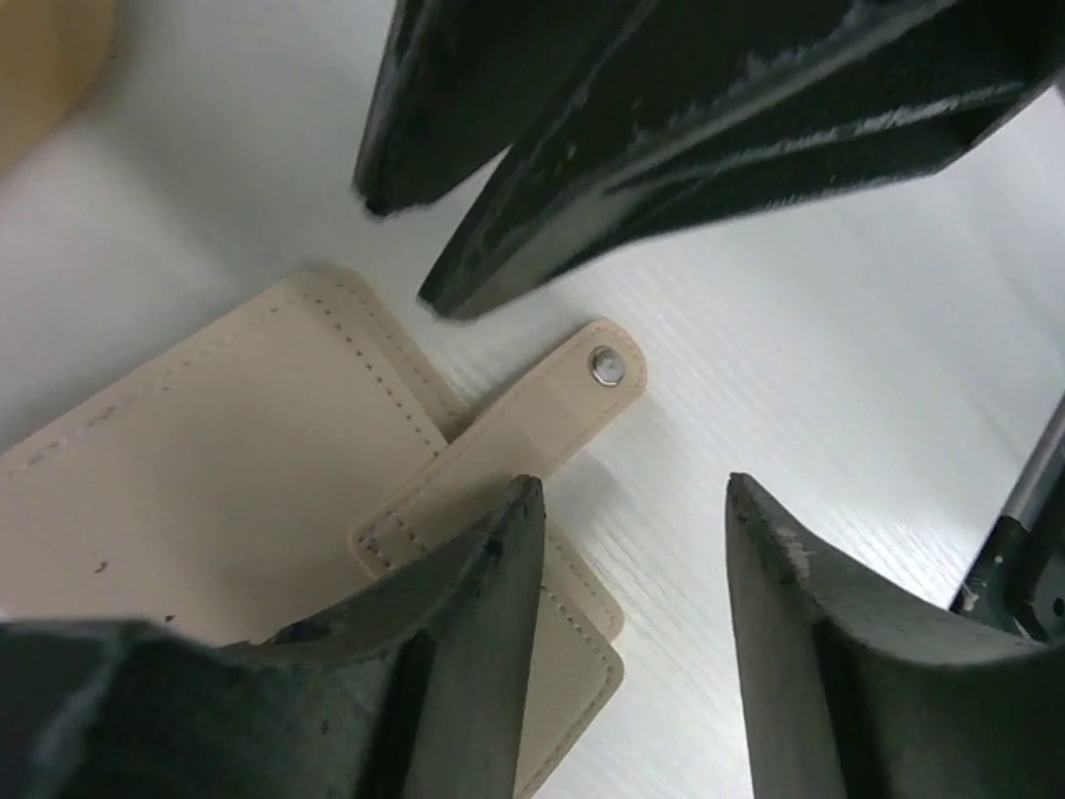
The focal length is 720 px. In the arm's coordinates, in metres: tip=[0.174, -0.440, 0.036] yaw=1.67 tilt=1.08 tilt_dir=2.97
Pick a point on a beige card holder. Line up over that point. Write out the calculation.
Beige card holder: pixel (255, 475)
Going straight down, the gripper lands at: (584, 493)
Offset right in the image ≈ -0.070 m
Offset up in the image ≈ 0.003 m
Image right, in the arm's axes = (cos(yaw), sin(yaw)) = (cos(1.67), sin(1.67)) = (-0.099, 0.995)
Image up, in the arm's axes = (-sin(yaw), cos(yaw)) = (-0.995, -0.099)
Move = offset right * image right + offset up * image up = -0.070 * (-0.099, 0.995) + 0.003 * (-0.995, -0.099) = (0.004, -0.070) m
New position = tip + move = (0.174, -0.440) + (0.004, -0.070) = (0.178, -0.510) m
Distance to move = sqrt(0.004^2 + (-0.070)^2) = 0.070 m
Lined up before the move (within 0.02 m)? 0.070 >= 0.02, so no
